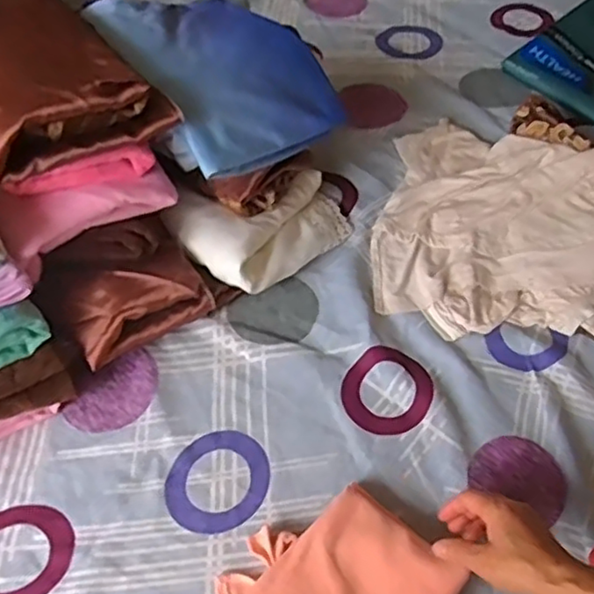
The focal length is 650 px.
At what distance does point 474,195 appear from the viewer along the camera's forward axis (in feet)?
2.446

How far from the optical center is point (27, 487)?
58.1cm

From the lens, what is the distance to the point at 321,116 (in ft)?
2.168

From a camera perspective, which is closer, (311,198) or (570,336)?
(570,336)

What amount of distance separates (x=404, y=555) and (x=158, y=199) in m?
0.372

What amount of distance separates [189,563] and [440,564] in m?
0.208

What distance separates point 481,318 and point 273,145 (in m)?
0.266

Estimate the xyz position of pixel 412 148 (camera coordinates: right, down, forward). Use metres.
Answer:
(0.146, -0.180, 0.809)

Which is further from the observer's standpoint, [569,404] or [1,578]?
[569,404]

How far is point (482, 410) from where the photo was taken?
1.976ft

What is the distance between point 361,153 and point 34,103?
1.288 ft

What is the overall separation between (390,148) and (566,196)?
0.224 meters

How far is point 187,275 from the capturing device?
64.3cm

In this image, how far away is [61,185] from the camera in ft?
1.932

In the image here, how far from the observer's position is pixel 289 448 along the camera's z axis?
0.592 m

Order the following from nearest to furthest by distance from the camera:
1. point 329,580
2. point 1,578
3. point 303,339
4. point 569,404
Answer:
point 329,580, point 1,578, point 569,404, point 303,339

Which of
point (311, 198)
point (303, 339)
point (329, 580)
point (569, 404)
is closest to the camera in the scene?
point (329, 580)

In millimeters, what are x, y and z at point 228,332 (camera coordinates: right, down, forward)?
(-65, 38, 667)

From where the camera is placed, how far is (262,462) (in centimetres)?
58.7

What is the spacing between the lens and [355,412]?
1.998 ft

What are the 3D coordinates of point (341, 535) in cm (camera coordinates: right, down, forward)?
(3.7, 19.5, 51.0)

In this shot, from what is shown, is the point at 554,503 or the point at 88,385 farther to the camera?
the point at 88,385

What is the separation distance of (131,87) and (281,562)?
1.285 feet
